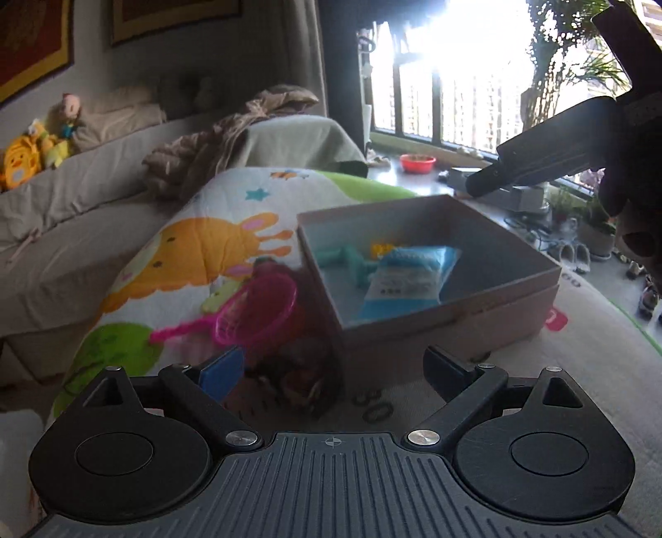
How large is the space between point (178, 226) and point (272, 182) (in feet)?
0.68

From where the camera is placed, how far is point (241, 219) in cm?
48.2

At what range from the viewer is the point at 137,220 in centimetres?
81.6

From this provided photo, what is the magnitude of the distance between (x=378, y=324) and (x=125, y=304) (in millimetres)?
313

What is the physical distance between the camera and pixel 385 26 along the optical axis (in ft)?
5.76

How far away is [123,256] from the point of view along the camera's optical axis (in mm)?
701

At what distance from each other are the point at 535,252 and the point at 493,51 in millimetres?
2579

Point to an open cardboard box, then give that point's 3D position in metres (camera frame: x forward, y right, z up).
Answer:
[455,315], at (0.193, 0.082, -0.028)

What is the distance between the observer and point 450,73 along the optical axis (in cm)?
231.3

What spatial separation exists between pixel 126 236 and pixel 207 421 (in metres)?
0.88

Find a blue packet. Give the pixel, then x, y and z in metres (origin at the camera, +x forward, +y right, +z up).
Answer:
(410, 277), at (0.255, 0.066, -0.004)

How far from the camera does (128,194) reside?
1.12m

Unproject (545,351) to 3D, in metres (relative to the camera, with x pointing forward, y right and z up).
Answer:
(0.221, 0.190, -0.070)

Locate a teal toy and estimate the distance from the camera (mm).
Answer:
(348, 261), 350 mm

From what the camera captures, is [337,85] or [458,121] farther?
[458,121]

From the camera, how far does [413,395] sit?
20.8 cm

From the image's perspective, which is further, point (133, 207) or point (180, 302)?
point (133, 207)

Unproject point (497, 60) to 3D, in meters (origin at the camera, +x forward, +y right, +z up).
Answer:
(1.778, 1.336, 1.705)

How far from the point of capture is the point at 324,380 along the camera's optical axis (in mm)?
203

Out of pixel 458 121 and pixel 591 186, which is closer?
pixel 591 186

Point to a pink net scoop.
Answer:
(257, 315)
